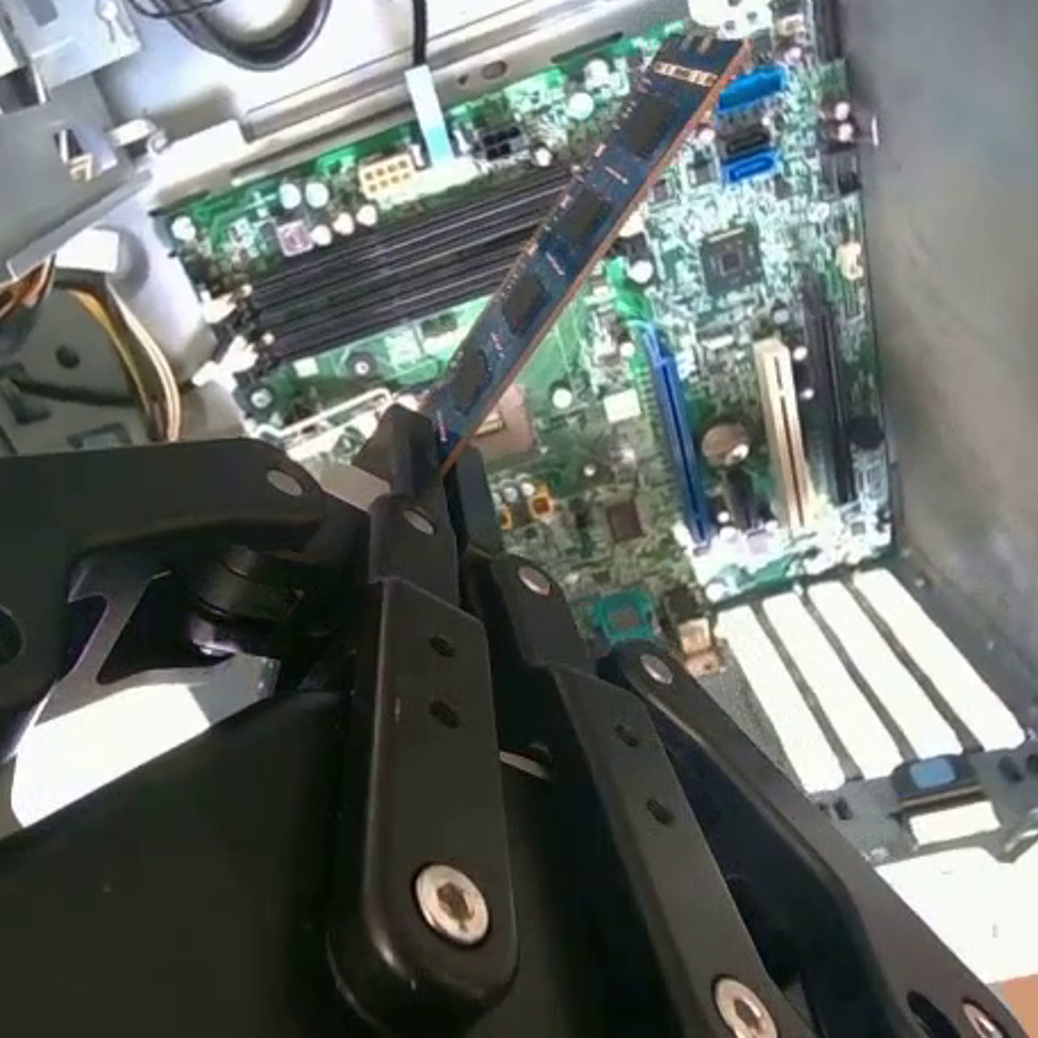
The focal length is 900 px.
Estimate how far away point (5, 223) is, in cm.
22.3
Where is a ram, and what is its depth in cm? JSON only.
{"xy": [587, 207], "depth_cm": 14.3}
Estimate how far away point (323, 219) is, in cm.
32.7
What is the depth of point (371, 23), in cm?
31.2
